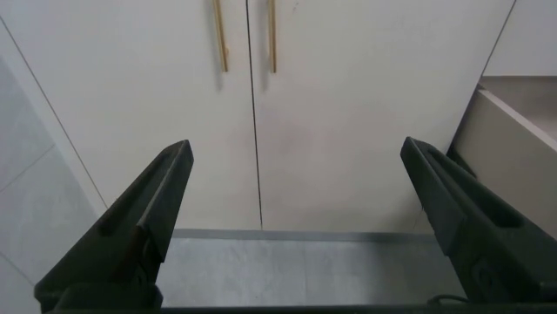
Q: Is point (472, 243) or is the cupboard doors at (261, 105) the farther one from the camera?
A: cupboard doors at (261, 105)
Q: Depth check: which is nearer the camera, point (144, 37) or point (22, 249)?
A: point (144, 37)
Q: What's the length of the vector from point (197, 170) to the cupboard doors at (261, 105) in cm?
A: 22.3
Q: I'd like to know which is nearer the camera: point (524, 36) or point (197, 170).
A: point (524, 36)
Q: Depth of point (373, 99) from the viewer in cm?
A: 53.2
